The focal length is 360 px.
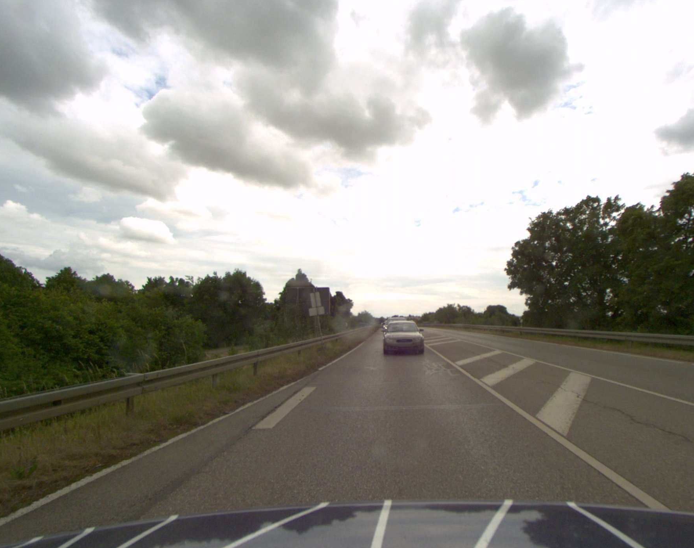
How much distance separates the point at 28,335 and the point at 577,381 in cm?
1821

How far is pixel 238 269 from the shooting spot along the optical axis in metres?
45.1

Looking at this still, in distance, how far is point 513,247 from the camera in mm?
27274

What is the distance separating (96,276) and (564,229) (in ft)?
184

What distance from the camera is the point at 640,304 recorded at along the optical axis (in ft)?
56.6

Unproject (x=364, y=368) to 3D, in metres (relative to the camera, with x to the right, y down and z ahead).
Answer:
(0.65, 3.21, 11.79)

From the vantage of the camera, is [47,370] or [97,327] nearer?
[47,370]

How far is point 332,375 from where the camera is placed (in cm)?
1054

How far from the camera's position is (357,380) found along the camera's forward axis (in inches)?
371

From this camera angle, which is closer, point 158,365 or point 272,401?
point 272,401

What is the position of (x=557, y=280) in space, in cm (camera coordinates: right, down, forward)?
(1518, 41, 2416)

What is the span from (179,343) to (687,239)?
96.8 ft

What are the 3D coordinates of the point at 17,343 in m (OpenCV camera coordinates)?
(-11.26, 2.52, 13.60)

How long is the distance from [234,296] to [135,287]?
22.0m

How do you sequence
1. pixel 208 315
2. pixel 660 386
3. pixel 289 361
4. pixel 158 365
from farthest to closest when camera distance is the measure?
pixel 208 315 > pixel 158 365 > pixel 289 361 > pixel 660 386

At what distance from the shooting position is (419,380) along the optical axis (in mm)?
9010

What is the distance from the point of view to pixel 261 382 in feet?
29.2

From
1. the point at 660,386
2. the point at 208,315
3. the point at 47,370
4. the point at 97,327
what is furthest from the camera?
the point at 208,315

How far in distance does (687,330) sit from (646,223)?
18.8ft

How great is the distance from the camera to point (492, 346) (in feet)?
60.1

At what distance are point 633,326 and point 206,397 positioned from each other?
21318mm

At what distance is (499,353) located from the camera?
48.0 feet

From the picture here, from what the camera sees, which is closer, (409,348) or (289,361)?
(289,361)
